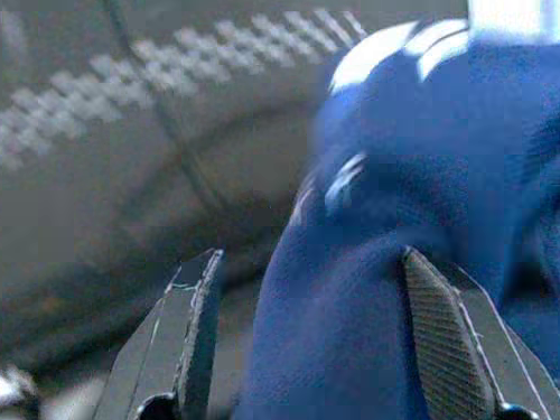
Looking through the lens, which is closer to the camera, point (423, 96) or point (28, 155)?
point (423, 96)

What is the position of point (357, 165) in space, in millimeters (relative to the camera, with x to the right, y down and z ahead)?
(18, -10, 107)

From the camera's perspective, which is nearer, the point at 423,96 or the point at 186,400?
the point at 186,400

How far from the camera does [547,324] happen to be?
108 millimetres

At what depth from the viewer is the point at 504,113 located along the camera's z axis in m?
0.10

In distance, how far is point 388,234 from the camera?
0.351 feet

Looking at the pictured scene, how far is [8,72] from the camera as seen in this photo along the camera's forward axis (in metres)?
0.24

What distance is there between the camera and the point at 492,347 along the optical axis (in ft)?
0.25

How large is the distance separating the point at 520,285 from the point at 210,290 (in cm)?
7.1

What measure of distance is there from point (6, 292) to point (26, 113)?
11.7 cm

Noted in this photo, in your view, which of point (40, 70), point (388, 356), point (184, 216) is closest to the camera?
point (388, 356)

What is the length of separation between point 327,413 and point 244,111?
0.22m

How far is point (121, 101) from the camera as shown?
0.27 metres

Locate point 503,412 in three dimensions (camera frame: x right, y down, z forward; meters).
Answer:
(0.032, 0.029, 0.067)

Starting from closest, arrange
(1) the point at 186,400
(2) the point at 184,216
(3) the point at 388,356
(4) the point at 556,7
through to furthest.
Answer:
(1) the point at 186,400
(3) the point at 388,356
(2) the point at 184,216
(4) the point at 556,7

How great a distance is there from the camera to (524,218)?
102 mm

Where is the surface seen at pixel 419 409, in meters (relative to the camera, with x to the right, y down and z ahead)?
(0.028, 0.040, 0.093)

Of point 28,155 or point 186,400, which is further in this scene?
point 28,155

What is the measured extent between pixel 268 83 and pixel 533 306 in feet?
0.72

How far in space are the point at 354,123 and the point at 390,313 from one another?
4.5 cm

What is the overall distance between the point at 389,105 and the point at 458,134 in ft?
0.06

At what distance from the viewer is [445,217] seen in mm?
104

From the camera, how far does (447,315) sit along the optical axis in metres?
0.08
